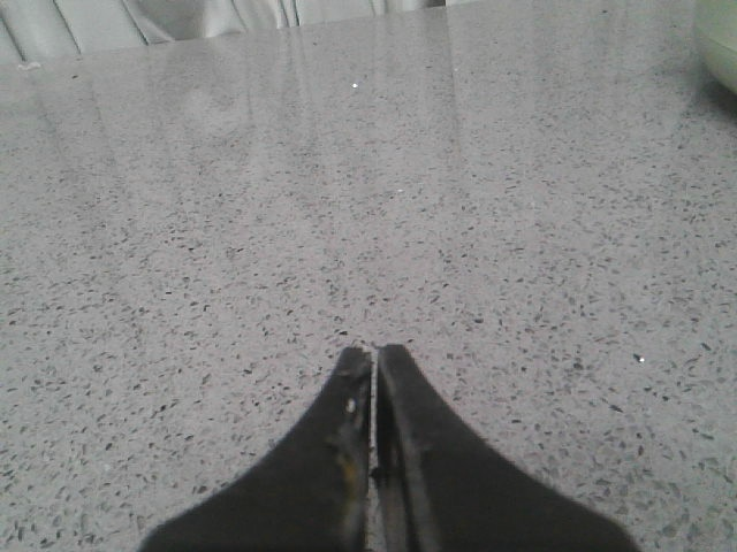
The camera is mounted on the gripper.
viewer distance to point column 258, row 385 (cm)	18.1
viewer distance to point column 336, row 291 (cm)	21.6
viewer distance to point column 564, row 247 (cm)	22.1
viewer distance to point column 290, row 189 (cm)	29.0
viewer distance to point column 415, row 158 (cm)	30.2
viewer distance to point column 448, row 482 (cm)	6.8
